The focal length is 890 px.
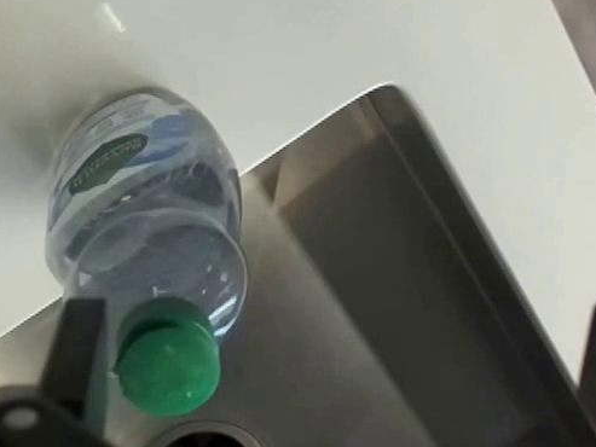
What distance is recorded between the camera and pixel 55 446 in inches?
4.13

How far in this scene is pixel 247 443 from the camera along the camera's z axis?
0.761m

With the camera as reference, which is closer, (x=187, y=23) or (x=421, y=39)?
(x=187, y=23)

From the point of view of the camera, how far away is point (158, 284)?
0.276 meters

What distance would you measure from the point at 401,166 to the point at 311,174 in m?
0.071

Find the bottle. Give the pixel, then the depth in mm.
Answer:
[144,161], 340 mm

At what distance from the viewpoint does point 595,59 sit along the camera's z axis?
1.470m

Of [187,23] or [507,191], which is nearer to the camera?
[187,23]

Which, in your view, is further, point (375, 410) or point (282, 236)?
point (375, 410)

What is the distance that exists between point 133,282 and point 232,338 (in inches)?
17.54

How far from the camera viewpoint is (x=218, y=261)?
0.292 meters

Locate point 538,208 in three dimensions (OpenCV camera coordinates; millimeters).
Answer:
(134, -8, 525)

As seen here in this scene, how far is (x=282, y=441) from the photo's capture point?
0.766 metres

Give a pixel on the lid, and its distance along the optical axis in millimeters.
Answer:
(167, 367), 248 millimeters

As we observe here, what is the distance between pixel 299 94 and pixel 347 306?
29.0 cm

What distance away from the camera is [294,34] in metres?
0.455

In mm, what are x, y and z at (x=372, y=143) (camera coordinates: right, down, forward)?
(54, -60, 676)

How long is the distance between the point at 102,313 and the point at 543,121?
0.403 meters

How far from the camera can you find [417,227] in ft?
2.340
